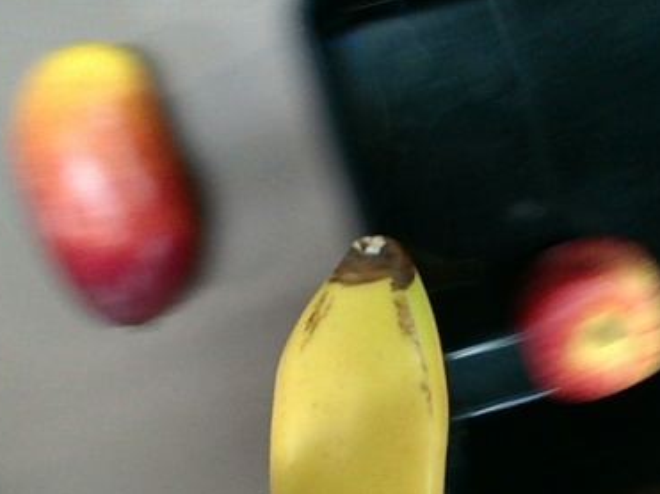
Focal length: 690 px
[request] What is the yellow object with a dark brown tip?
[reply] A banana
[request] How far is the point at (x=365, y=141) from me, looking through this camera? I need it in cm.
[reply] 33.2 centimetres
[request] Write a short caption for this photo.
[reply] Three pieces of fruit seen from above, beside and over a shiny black surface.
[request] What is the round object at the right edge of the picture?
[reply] An apple
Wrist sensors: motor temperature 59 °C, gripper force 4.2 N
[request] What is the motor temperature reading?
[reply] 59 °C
